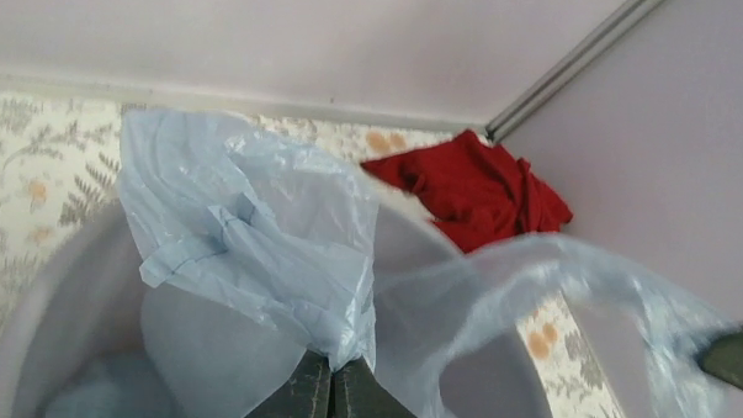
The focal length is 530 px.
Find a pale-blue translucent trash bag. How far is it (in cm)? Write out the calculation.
Position in the image: (251, 210)
Edge pixels: (142, 265), (371, 271)
Apparent size = sqrt((371 - 142)^2 + (271 - 265)^2) = 229 px
Real size: about 6.1 cm
Depth = focal length * real size / apparent size = 530 * 6.1 / 229 = 14.1 cm
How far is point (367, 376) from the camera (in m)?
0.112
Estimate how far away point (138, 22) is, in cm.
49.9
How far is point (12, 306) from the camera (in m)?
0.412
